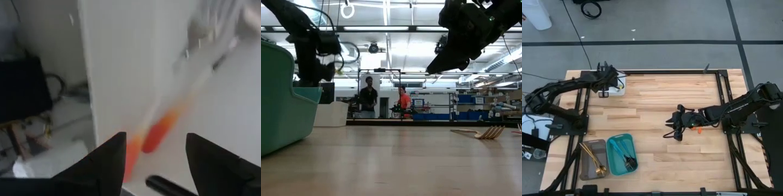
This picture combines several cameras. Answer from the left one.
- Advance the TCP 170 mm along its approach direction: would it remain short of the orange-handled fork at pixel column 155, row 133? (yes/no)
- No.
